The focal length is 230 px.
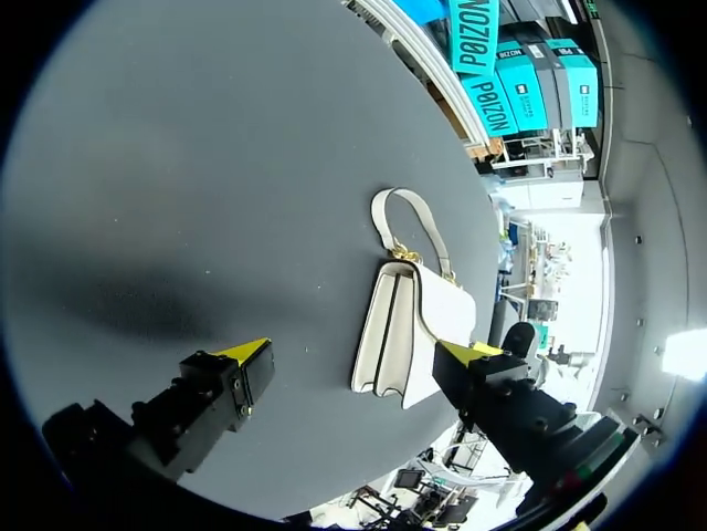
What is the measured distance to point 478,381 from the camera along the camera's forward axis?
66 millimetres

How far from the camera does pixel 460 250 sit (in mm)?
414

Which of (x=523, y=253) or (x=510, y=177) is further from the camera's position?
(x=523, y=253)

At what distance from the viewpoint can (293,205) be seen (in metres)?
0.171

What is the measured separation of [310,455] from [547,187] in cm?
443.7

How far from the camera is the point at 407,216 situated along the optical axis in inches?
11.01

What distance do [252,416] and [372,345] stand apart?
13.5 centimetres

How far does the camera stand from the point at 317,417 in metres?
0.186

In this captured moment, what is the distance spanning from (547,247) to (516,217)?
1.032m

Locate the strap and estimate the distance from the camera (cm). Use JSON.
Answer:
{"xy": [429, 225], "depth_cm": 31.0}

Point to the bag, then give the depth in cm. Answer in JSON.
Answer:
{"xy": [425, 321], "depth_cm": 20.4}

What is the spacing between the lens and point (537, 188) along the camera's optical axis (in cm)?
289.3

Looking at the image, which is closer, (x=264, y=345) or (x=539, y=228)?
(x=264, y=345)

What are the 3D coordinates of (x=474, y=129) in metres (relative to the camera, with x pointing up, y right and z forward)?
(0.556, 0.506, 0.761)

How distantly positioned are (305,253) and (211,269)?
0.074 meters

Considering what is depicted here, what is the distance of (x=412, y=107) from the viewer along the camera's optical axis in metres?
0.305

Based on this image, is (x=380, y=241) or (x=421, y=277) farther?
(x=380, y=241)

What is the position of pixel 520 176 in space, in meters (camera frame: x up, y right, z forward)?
(1.461, 2.814, 2.977)

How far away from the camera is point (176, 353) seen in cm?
10.8
